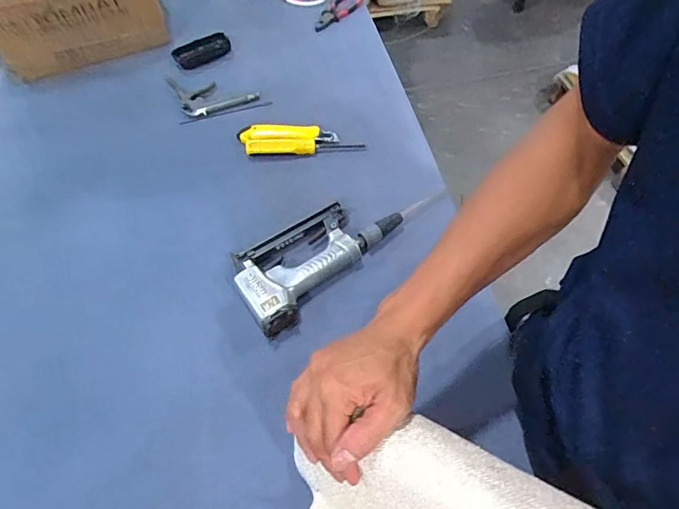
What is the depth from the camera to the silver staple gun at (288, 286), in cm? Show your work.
Edge pixels: (247, 305), (402, 213)
Physical size across the view ≈ 25.4 cm
Size in the image = sqrt((402 - 247)^2 + (305 - 213)^2) = 180 px
Focal length ≈ 430 px
Depth = focal length * physical size / size in the image = 430 * 25.4 / 180 = 60.7 cm
